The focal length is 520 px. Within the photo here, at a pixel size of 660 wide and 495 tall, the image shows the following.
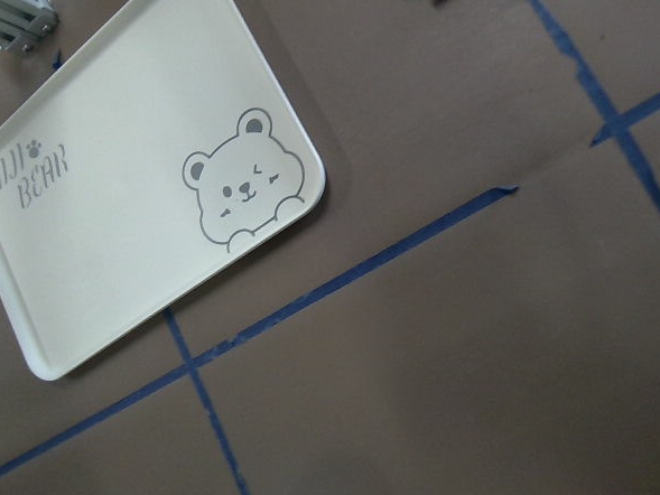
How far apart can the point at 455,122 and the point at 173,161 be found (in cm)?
25.8

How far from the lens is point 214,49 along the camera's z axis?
1.525 feet

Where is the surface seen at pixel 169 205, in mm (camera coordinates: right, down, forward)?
(-149, -39, 485)

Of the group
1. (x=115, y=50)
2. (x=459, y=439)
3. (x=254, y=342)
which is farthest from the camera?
(x=115, y=50)

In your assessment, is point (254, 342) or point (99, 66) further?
point (99, 66)

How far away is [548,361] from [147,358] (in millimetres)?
355

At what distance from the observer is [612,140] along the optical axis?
347 mm

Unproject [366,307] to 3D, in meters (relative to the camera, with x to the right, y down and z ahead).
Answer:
(0.030, 0.048, 0.413)

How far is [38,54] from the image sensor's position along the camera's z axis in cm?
54.7

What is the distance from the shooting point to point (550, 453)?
0.362 meters

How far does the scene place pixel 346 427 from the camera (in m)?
0.420

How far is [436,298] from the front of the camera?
39.2cm

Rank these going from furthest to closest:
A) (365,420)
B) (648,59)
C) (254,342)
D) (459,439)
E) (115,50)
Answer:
(115,50), (254,342), (365,420), (459,439), (648,59)

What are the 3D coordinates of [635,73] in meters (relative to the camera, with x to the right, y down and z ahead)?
(0.203, -0.116, 0.342)

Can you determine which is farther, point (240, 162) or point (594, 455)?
point (240, 162)

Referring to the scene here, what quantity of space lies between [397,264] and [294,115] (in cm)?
15.2

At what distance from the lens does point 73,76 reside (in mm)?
527

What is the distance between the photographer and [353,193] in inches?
16.43

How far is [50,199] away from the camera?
542mm

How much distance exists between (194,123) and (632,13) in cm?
35.3

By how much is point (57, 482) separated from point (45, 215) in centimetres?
27.9

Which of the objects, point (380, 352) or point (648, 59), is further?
point (380, 352)

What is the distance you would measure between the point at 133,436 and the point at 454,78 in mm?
435
